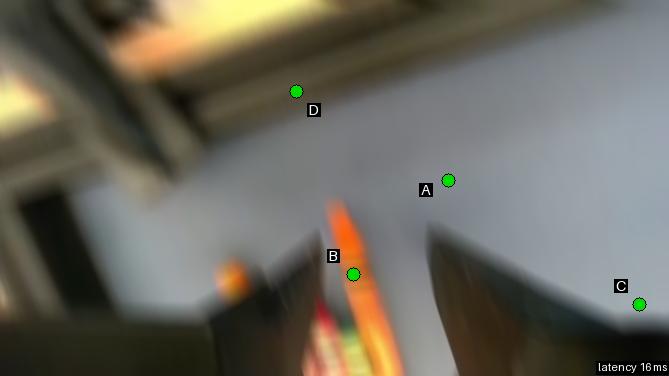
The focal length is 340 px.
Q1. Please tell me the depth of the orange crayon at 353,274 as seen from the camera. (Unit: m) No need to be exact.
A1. Approximately 0.11 m

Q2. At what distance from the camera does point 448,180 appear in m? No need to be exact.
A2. Approximately 0.11 m

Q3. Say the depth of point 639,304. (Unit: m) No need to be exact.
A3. Approximately 0.11 m

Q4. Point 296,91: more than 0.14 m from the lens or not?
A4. No

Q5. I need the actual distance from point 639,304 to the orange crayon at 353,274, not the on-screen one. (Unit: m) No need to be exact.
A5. Approximately 0.09 m

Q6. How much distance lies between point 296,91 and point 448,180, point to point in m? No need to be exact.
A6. Approximately 0.05 m

